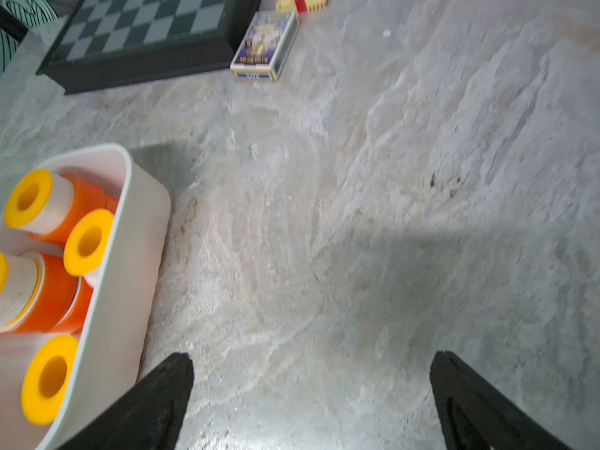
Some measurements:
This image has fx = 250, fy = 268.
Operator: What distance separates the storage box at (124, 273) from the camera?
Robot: ~21.6 centimeters
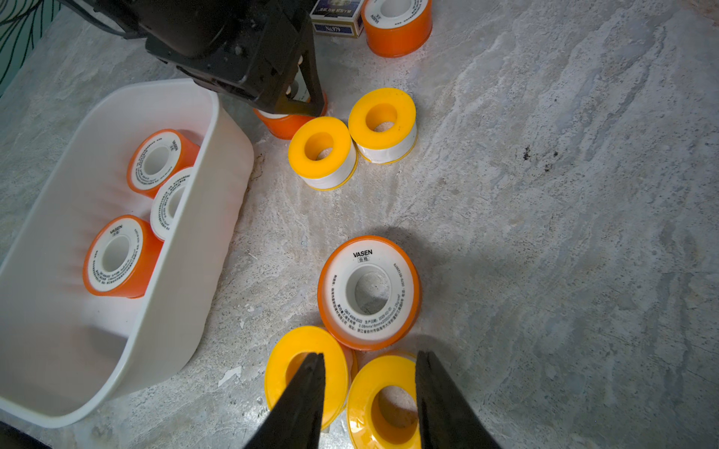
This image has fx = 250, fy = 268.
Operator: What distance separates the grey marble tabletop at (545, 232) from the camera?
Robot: ~17.4 centimeters
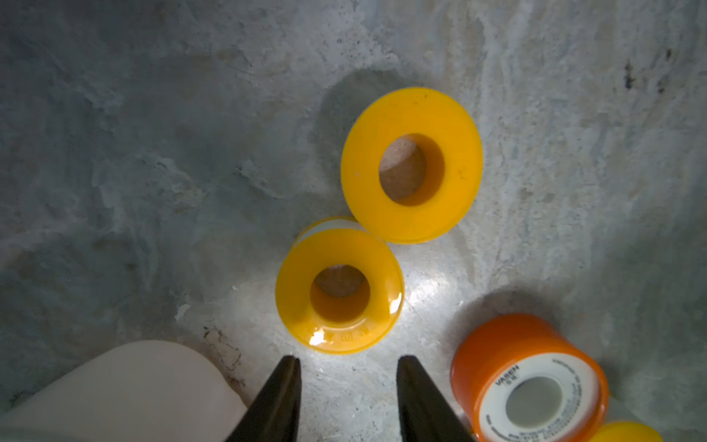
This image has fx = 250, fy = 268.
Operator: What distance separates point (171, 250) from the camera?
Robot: ~13.4 centimeters
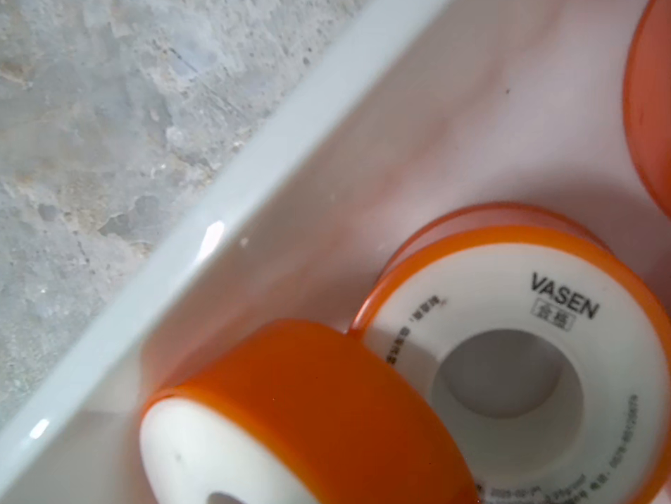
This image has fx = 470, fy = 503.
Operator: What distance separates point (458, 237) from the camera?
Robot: ~8.5 centimeters
